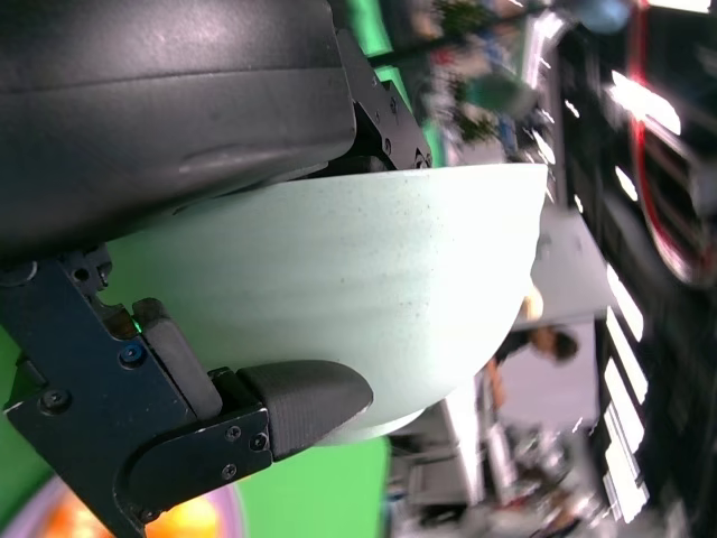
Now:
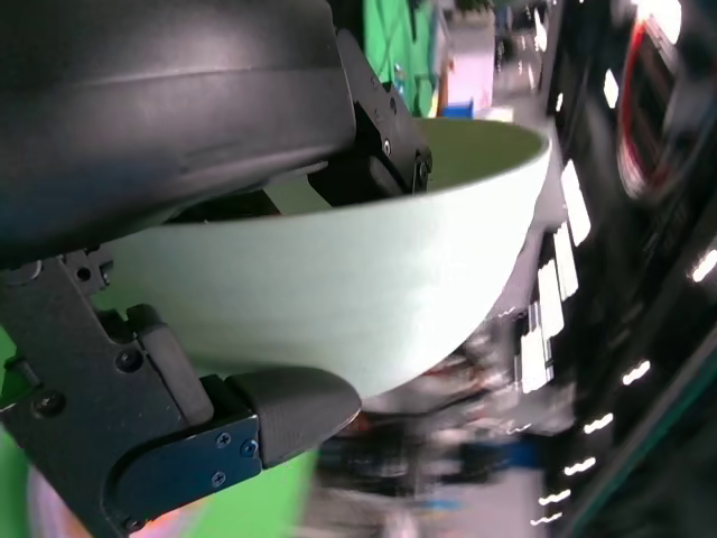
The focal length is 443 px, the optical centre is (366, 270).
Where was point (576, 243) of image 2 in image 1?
[637, 338]
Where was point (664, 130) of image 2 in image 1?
[696, 213]
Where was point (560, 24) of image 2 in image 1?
[562, 138]
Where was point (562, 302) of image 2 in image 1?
[637, 405]
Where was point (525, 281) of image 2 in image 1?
[592, 389]
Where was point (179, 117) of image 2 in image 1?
moved
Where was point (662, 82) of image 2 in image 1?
[676, 170]
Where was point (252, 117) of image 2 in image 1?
moved
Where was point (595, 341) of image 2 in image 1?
[688, 448]
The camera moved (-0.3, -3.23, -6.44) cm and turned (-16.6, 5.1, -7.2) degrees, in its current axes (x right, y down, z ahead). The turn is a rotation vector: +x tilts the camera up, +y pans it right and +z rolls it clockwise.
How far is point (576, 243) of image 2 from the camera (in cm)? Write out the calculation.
Match in image 1: (637, 338)
Lens distortion: small
Without the rotation = (637, 338) rotated by (16.6, -5.1, 7.2) degrees = (581, 238)
Disparity in x = 581 - 576 = 5 px, too small to triangulate
Depth by eye ~ 537.8 cm
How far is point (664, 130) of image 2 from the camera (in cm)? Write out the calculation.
Match in image 1: (696, 213)
Lens distortion: small
Without the rotation = (696, 213) rotated by (16.6, -5.1, 7.2) degrees = (670, 123)
Disparity in y = 123 - 130 = -7 px, too small to triangulate
Depth by eye ~ 415.5 cm
